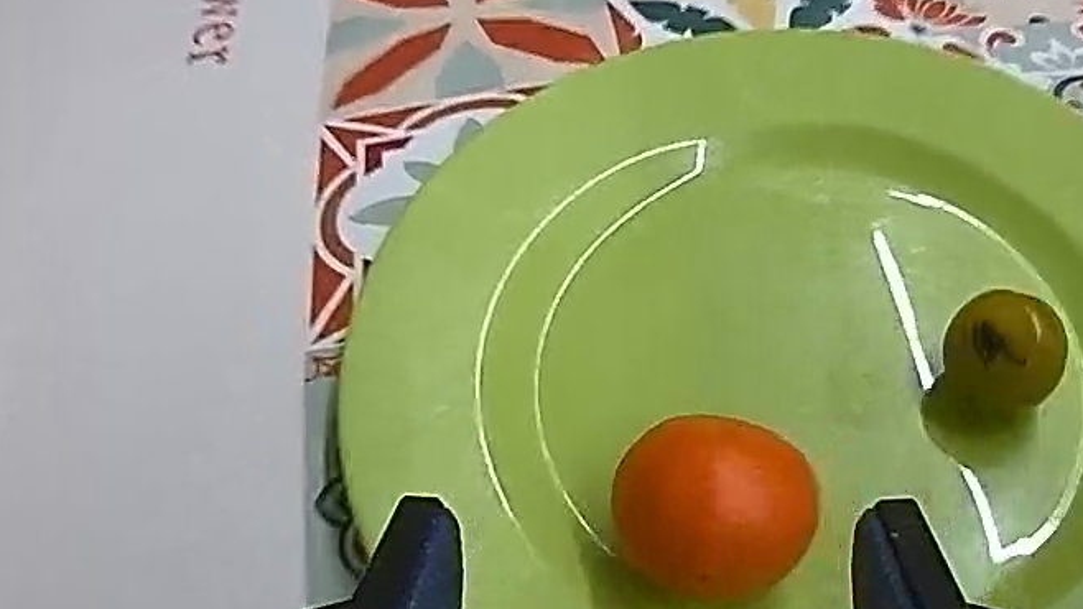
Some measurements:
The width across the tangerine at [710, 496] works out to 4 cm.
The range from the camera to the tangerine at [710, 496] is 18 cm.
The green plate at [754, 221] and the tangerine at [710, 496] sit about 10 cm from each other.
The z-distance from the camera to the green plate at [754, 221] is 27 cm.
